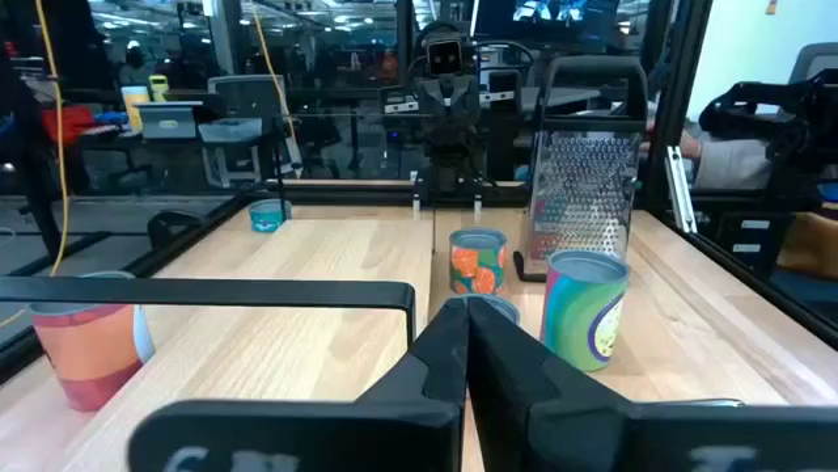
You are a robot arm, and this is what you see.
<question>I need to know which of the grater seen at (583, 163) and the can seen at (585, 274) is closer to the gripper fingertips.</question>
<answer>the can</answer>
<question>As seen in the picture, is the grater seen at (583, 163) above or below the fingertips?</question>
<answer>above</answer>
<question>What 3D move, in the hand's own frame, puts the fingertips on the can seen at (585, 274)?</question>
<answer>right: 0.124 m; down: 0.090 m; forward: 0.224 m</answer>
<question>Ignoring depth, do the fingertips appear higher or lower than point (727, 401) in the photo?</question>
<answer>higher</answer>
